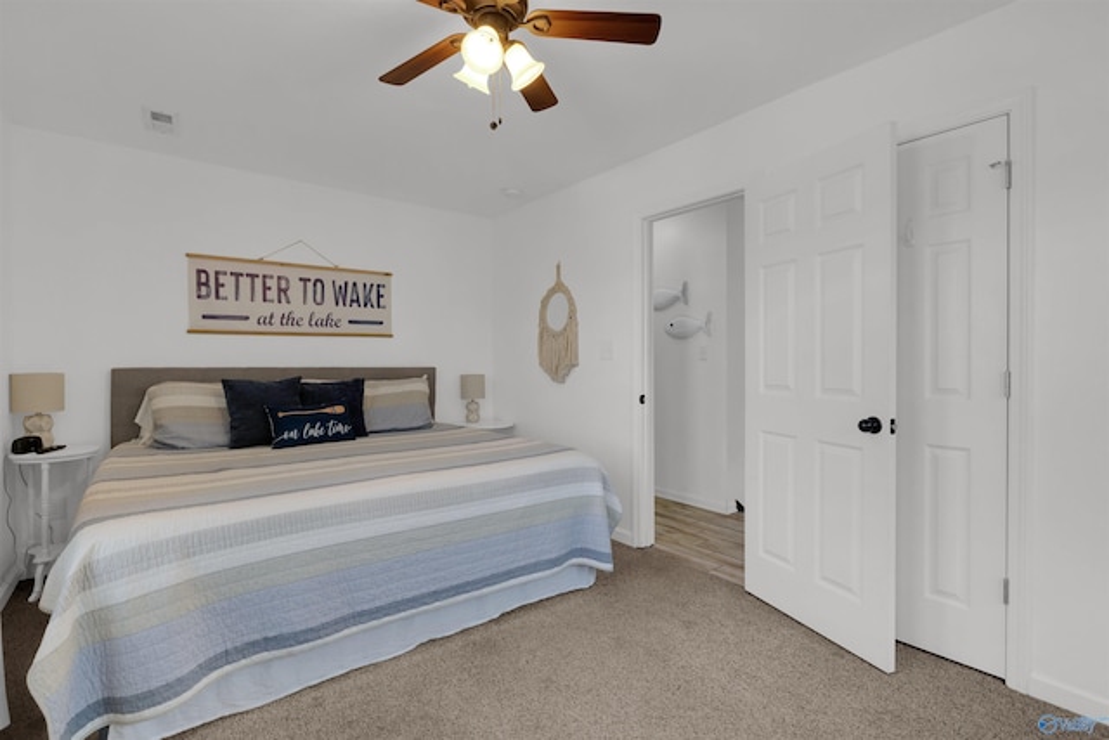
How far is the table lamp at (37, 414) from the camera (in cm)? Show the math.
Edge pixels: (44, 372), (44, 447)
True size ~ 38.3 cm
Size in the image = 447 - 372 = 75 px
Focal length ~ 530 px
Depth = focal length * true size / size in the image = 530 * 38.3 / 75 = 270.7 cm
